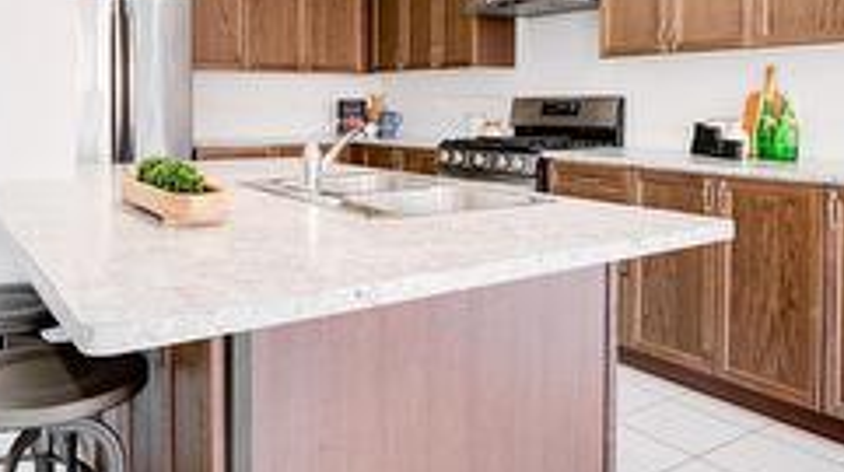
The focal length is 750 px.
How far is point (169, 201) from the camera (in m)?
1.635
